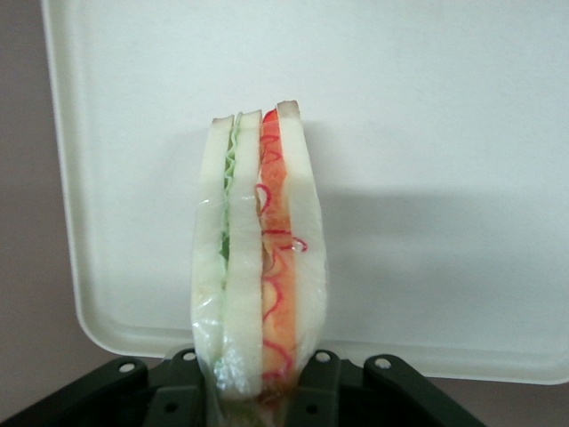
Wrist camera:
In the wrist view, the vertical jog that puts the tool tip in line with the sandwich at (259,258) is 4.5 cm up.
